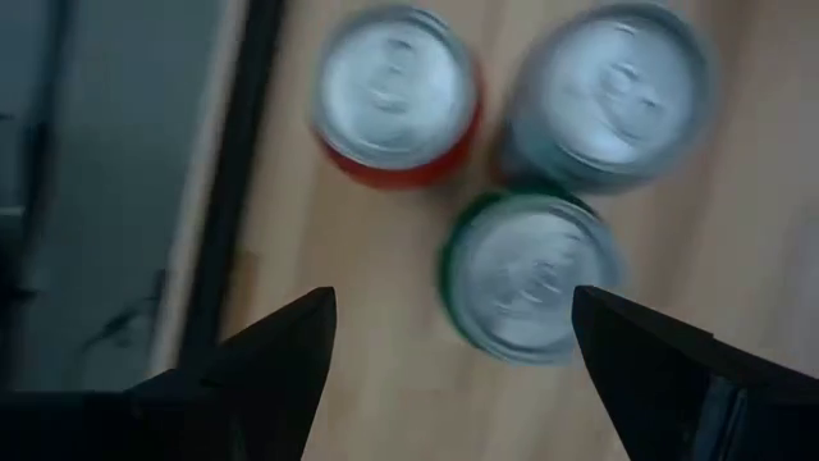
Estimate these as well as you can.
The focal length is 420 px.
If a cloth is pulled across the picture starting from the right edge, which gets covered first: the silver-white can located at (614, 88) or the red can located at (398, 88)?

the silver-white can

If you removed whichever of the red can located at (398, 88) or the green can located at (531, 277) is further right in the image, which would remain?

the red can

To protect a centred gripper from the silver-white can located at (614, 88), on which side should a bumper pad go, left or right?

right

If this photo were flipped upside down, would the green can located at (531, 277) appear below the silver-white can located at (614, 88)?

no

